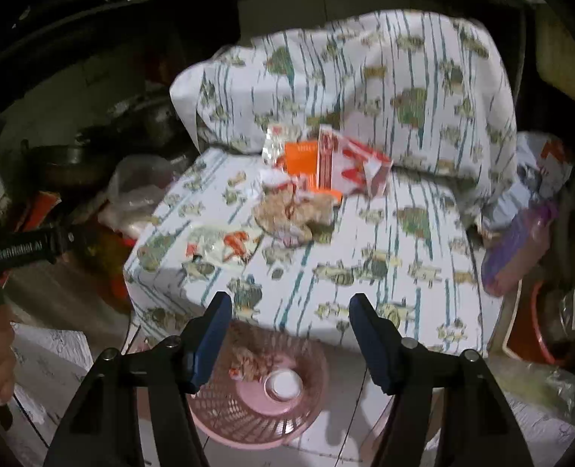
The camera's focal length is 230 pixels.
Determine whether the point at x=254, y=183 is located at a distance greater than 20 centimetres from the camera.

yes

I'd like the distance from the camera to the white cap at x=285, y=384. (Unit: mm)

around 385 millimetres

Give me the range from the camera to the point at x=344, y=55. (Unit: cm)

around 30.6 centimetres

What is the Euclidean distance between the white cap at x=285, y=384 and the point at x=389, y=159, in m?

around 0.450 metres

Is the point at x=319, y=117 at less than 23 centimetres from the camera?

no

